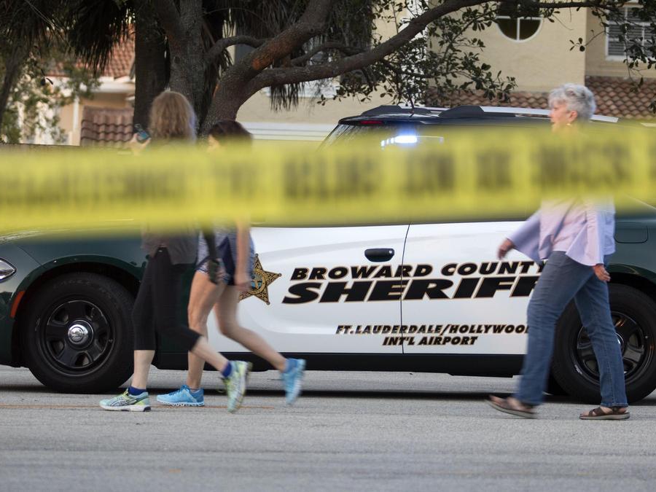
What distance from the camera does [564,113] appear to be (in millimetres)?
15613

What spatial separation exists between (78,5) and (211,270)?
2209 centimetres

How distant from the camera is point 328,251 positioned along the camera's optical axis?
58.5 ft

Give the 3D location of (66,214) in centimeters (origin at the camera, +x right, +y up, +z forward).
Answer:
(-178, 21, 2060)

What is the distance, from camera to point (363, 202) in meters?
18.7

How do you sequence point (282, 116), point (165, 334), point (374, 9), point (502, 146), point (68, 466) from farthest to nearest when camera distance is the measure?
point (282, 116)
point (374, 9)
point (502, 146)
point (165, 334)
point (68, 466)

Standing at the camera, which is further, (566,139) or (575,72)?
(575,72)

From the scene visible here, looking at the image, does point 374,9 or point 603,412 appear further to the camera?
point 374,9

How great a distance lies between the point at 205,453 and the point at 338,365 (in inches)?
186

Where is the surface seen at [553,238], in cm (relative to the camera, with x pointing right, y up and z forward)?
(117, 4, 1571)

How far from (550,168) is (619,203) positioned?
31.2 inches

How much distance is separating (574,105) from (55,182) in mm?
7685

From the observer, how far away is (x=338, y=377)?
22906 mm

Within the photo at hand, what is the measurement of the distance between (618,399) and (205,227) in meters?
2.43

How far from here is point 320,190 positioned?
19.2m

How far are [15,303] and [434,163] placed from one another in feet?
9.88

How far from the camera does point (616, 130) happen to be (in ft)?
62.9

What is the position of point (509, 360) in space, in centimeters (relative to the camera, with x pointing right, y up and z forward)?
(108, -68, 1803)

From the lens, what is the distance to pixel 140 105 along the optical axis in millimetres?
39821

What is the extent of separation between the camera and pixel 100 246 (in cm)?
1788

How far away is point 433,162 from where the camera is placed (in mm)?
19310

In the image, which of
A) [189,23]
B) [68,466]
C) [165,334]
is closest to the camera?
[68,466]

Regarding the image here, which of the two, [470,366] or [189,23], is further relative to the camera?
[189,23]
